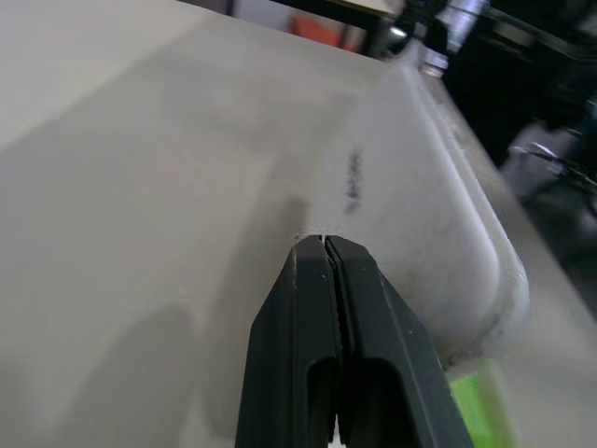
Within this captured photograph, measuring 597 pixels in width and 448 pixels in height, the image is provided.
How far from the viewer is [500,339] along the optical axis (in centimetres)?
7.6

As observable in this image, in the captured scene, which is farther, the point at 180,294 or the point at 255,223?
the point at 255,223

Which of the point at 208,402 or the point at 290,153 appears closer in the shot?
the point at 208,402

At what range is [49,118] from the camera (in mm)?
244

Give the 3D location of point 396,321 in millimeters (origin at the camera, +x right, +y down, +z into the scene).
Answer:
(18, 17, 65)

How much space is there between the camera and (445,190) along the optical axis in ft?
0.331

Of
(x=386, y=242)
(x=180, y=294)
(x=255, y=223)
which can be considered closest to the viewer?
(x=386, y=242)

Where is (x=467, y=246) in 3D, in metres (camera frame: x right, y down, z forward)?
(0.040, 0.005, 0.086)

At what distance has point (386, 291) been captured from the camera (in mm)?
71

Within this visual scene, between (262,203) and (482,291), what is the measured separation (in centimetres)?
16.0

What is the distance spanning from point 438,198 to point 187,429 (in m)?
0.108

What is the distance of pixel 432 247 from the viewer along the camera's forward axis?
3.72 inches

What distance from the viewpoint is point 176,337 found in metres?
0.145

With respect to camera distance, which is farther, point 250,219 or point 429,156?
point 250,219

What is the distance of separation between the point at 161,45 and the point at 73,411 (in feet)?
1.271

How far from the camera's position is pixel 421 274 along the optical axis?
9.4cm

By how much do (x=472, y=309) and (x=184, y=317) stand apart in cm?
11.4

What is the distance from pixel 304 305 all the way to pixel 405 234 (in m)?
0.052

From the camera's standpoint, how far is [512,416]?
16.0 cm

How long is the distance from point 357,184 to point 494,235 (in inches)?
2.53

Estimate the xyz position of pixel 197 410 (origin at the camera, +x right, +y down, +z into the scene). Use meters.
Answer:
(-0.034, 0.064, 0.127)

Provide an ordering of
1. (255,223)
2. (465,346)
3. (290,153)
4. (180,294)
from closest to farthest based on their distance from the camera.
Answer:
(465,346)
(180,294)
(255,223)
(290,153)

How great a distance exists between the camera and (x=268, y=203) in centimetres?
22.7
